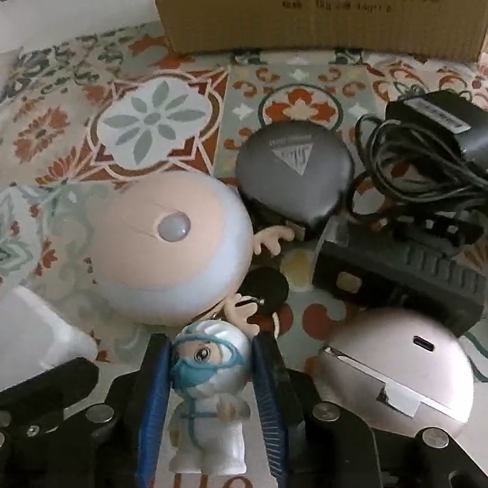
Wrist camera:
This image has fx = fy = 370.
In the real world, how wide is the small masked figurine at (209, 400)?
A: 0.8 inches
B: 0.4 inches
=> A
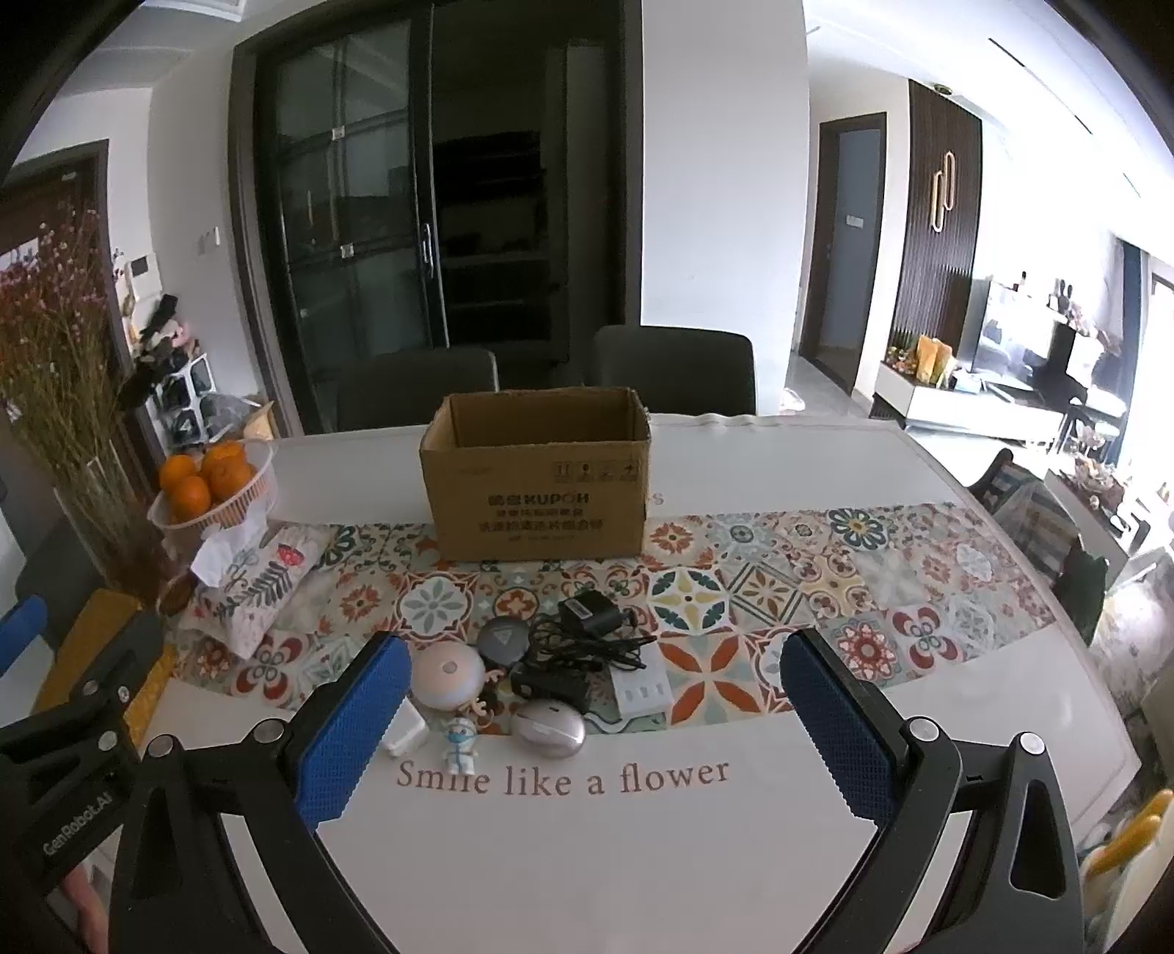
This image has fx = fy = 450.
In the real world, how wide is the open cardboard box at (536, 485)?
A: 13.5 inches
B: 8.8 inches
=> B
